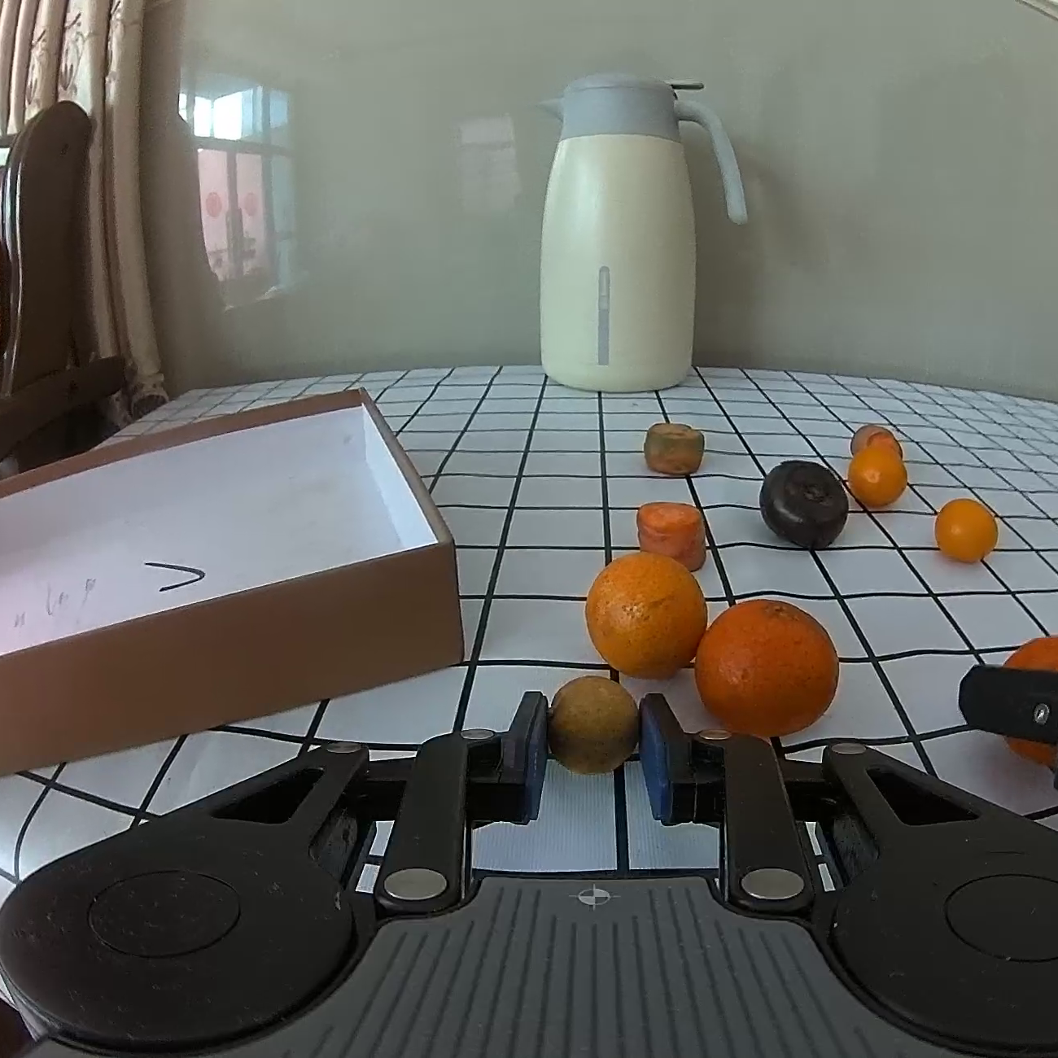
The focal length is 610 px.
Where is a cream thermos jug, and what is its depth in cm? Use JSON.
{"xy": [619, 215], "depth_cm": 41.2}
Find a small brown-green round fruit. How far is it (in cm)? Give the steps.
Location: (592, 714)
Edge pixels: (593, 675), (593, 773)
Span in pixels = 773 - 675 = 98 px
Physical span: about 2.2 cm
Depth = focal length * physical span / span in pixels = 610 * 2.2 / 98 = 13.7 cm
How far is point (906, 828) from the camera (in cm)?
6.7
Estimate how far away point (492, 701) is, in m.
0.18
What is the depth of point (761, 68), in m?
0.44
